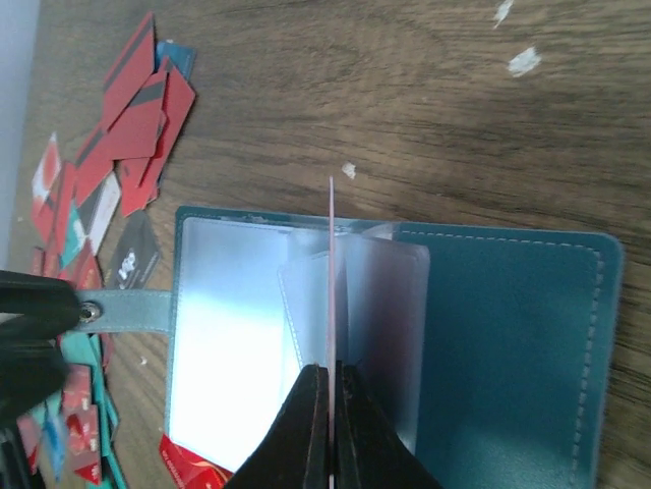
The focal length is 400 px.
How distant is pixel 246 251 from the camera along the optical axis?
0.15 m

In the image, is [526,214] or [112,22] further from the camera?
[112,22]

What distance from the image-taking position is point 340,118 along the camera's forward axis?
0.494 ft

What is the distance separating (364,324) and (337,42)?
0.11 m

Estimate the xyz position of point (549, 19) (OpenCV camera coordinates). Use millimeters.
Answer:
(60, -59, 103)

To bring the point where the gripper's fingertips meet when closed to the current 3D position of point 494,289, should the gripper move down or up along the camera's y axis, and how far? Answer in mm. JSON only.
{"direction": "up", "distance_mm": 23}

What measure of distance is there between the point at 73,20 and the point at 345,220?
43.4cm

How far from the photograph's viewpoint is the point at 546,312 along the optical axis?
0.09 metres

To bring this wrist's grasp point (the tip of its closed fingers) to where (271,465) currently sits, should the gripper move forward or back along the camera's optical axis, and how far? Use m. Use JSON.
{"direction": "back", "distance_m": 0.041}

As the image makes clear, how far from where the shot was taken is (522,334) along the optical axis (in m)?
0.10

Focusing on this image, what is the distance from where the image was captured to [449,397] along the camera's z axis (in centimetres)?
11.0

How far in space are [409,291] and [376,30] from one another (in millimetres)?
95

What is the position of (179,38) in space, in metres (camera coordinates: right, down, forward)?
(-0.089, -0.128, 0.244)

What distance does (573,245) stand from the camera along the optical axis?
9.2 centimetres

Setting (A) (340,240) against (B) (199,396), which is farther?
(B) (199,396)

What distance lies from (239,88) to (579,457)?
193mm

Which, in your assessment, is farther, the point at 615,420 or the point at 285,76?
the point at 285,76

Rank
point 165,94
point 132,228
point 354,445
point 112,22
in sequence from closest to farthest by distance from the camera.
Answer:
1. point 354,445
2. point 165,94
3. point 132,228
4. point 112,22

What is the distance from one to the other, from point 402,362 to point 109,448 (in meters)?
0.26

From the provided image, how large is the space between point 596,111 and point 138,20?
309 mm

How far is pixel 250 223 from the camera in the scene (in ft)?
0.51

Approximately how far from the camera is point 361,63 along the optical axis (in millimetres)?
145

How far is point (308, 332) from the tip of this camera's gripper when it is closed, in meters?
0.04

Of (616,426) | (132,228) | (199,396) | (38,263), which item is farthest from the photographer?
(38,263)

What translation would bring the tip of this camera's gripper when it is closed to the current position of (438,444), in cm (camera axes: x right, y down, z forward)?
(3.1, 2.2, 1.6)

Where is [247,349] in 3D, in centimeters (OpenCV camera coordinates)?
(-2.8, 3.9, 14.7)

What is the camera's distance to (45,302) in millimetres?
116
